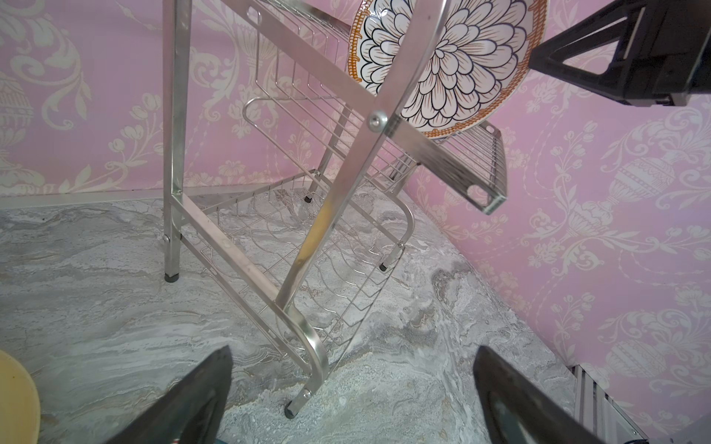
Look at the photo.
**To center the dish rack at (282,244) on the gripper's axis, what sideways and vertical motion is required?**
left by 5.0 in / down by 6.5 in

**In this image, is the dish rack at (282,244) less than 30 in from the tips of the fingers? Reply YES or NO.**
YES

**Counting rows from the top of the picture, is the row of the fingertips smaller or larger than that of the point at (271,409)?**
smaller

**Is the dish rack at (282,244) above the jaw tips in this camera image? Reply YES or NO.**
YES

